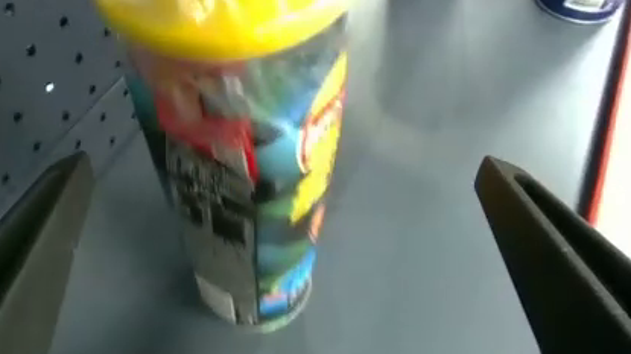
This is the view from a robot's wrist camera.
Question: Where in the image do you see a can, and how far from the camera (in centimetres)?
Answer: column 244, row 140, 14.4 centimeters

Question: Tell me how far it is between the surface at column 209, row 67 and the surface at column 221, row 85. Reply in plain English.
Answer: Close to 0.7 centimeters.

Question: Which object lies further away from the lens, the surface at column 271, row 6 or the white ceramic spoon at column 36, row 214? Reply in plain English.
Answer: I can't find the white ceramic spoon in this picture.

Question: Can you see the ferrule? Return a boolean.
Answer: false

